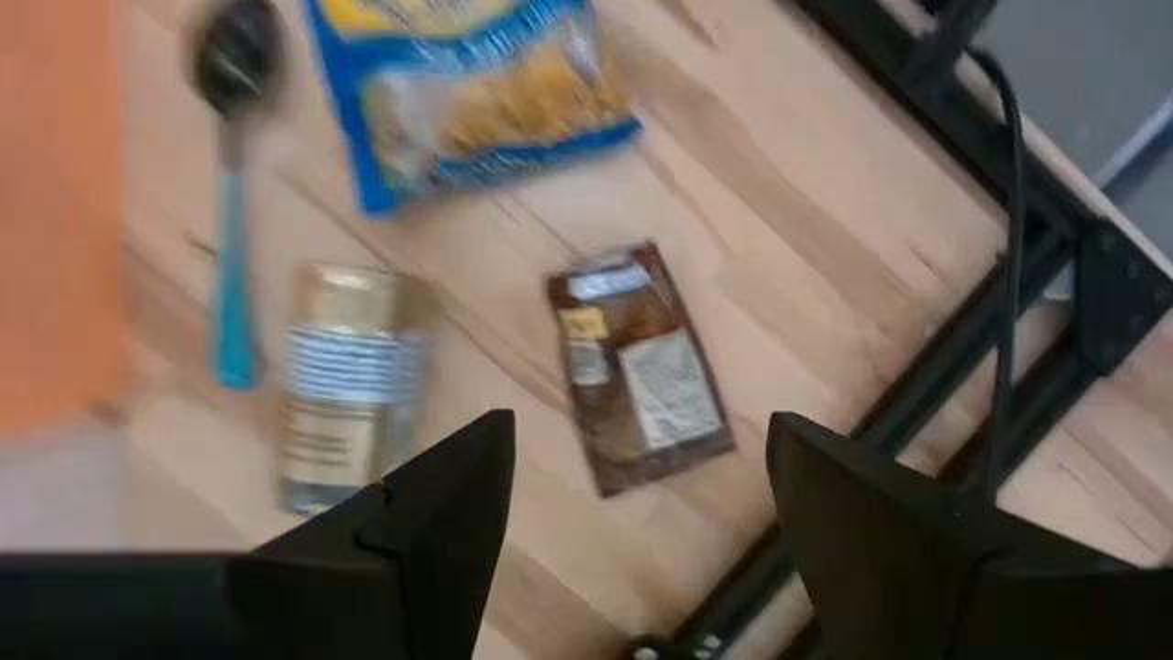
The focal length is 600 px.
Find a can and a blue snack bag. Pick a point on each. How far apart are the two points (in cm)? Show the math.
Can: at (338, 384), depth ≈ 25.6 cm
Blue snack bag: at (466, 83), depth ≈ 26.4 cm
Offset across the image ≈ 14.3 cm
Depth offset = 26.4 - 25.6 = 0.8 cm
Total distance = √(offset across the image² + depth offset²) = √(14.3² + 0.8²) = 14.3 cm
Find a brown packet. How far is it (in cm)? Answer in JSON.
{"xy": [638, 367], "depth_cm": 31.6}
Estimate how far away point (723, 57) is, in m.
0.32
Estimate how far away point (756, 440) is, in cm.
32.9
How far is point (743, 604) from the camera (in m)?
0.32
